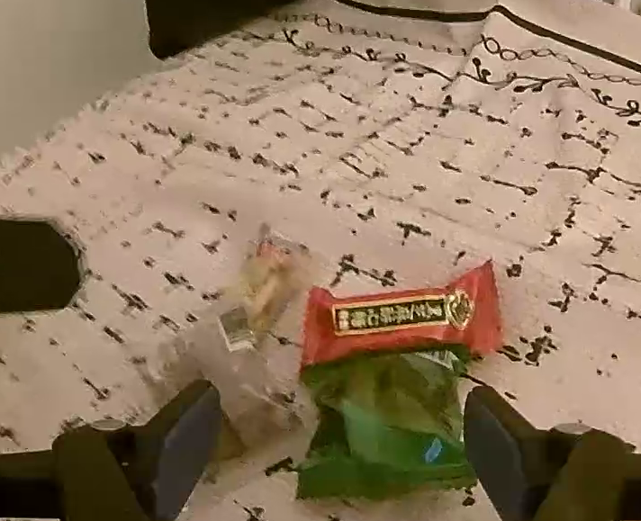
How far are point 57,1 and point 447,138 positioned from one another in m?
1.258

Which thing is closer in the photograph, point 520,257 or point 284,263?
point 520,257

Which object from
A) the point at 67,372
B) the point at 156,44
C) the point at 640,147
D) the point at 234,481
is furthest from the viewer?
the point at 156,44

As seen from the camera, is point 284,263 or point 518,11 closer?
point 284,263

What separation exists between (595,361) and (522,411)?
30 millimetres

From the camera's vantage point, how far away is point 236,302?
0.270m

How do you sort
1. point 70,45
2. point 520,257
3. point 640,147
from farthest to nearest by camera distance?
point 70,45 > point 640,147 > point 520,257

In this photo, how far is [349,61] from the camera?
41.6 cm

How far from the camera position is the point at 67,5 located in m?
1.311

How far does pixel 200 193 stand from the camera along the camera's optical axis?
32.7 centimetres

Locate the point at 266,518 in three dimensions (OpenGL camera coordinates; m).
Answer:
(-0.017, -0.078, -0.193)

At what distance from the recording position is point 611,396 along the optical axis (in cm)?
19.3

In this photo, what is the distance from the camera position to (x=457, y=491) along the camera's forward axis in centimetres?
18.3

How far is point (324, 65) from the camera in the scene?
1.369ft

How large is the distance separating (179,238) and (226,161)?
0.059 meters

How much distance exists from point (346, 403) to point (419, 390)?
0.069ft

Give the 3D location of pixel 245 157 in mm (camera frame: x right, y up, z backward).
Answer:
(-39, 53, -341)

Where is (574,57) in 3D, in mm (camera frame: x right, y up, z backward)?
(145, 116, -354)

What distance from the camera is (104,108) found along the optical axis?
43.8 centimetres

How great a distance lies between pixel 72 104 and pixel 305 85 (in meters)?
1.178

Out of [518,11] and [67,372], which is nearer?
[67,372]

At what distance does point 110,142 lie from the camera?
395 mm

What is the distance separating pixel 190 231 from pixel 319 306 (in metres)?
0.103
